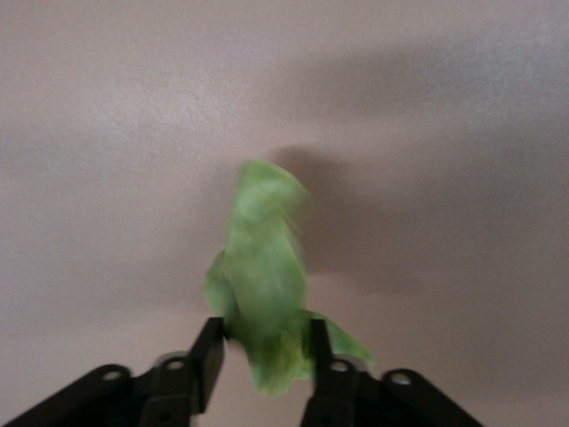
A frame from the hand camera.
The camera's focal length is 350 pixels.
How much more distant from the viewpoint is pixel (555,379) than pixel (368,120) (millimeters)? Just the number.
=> 45
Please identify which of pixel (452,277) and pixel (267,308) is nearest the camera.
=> pixel (267,308)
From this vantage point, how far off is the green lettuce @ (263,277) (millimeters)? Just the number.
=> 153
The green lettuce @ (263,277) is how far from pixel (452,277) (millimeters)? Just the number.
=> 143
